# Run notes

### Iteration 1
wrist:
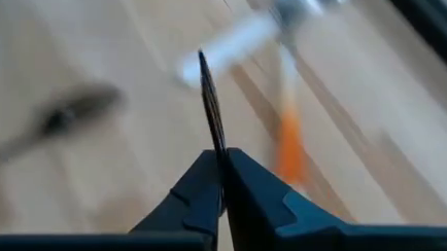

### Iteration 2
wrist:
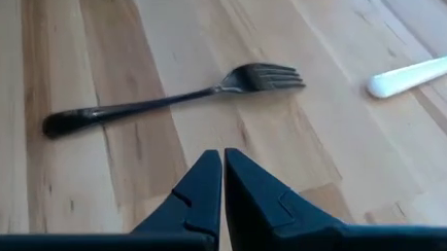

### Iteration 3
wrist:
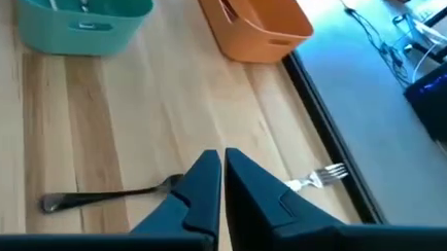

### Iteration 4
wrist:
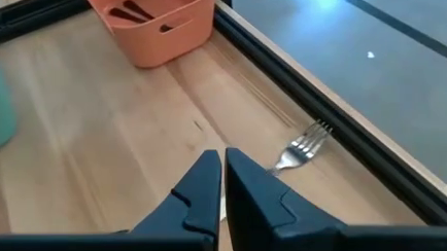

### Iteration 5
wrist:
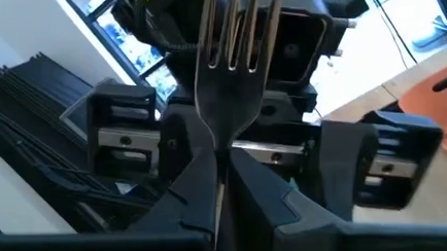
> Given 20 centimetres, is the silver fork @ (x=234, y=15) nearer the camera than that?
Yep
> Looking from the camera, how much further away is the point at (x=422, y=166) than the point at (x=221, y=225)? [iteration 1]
Around 14.5 centimetres deeper.
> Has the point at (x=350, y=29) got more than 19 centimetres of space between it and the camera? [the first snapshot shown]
Yep
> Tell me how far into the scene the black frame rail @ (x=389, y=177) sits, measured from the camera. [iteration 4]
Roughly 31.5 centimetres.
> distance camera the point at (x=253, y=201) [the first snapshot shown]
Maybe 7.2 centimetres.
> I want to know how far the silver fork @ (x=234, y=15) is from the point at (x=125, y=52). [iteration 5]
~358.2 centimetres
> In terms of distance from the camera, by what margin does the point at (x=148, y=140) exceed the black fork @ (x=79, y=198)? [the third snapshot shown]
That's about 7.2 centimetres.
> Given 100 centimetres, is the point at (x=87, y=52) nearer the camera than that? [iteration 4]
Yep
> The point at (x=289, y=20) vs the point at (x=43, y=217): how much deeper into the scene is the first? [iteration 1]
5.0 centimetres more distance.
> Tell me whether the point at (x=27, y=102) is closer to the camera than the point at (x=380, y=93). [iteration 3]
Yep
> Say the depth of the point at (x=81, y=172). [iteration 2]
18.1 centimetres or so.
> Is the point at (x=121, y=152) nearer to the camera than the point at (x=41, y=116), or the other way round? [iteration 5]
The point at (x=121, y=152) is closest.
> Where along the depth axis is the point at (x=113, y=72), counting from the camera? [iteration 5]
The camera is 331.2 centimetres from the point at (x=113, y=72).
